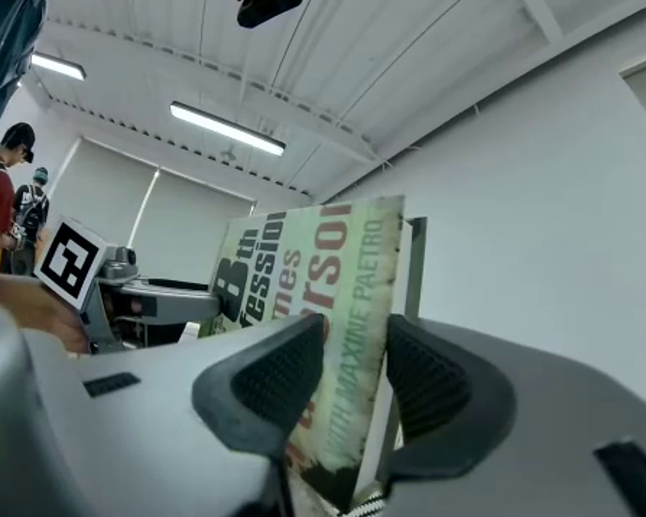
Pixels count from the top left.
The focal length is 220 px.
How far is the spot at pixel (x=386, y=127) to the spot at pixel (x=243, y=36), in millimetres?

1464 mm.

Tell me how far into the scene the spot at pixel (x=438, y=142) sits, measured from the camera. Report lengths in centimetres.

146.9 cm.

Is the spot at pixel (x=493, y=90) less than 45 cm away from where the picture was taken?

No.

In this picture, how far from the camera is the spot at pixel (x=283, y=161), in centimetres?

279.0 cm.

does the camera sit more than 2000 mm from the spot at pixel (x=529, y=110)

No.

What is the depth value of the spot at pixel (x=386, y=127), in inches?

69.1 in.

